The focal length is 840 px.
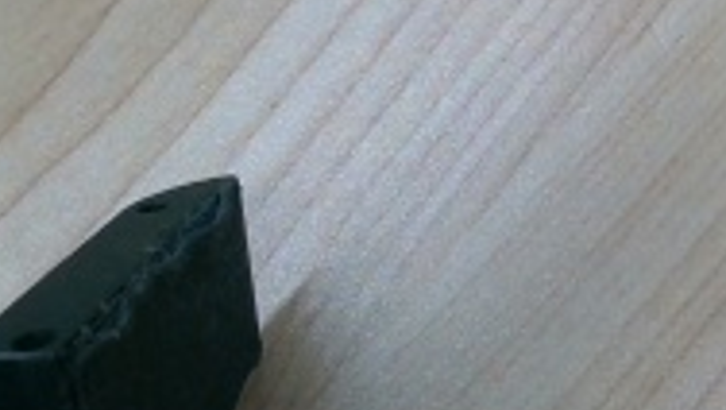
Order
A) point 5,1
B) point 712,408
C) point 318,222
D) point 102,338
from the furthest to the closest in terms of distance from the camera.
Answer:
point 5,1 > point 318,222 > point 712,408 > point 102,338

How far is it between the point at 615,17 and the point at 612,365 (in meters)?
0.053

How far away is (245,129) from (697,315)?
66 millimetres

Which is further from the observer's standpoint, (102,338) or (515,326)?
(515,326)

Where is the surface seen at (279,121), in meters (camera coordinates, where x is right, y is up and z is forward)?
(-0.011, 0.011, 0.122)

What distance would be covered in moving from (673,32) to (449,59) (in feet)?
0.108

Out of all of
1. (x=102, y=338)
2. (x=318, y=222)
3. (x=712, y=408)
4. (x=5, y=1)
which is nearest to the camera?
(x=102, y=338)

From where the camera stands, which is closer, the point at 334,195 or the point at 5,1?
the point at 334,195

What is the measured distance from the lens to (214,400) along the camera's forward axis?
0.281ft

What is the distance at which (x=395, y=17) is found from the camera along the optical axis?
12.7 cm

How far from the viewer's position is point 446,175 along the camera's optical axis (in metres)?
0.114

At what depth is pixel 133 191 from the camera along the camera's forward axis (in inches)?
4.74

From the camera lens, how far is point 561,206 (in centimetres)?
10.9

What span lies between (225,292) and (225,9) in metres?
0.058

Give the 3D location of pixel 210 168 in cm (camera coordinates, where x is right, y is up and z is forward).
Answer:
(-2.0, 0.5, 12.0)

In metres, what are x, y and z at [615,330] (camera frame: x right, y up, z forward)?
(0.031, -0.016, 0.100)

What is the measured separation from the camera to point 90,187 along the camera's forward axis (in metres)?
0.122

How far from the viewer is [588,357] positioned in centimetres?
9.9

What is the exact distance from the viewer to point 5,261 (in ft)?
0.390

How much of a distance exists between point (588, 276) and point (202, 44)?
6.6cm

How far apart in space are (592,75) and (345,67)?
35mm

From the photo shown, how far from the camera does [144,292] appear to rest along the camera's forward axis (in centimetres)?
7.5
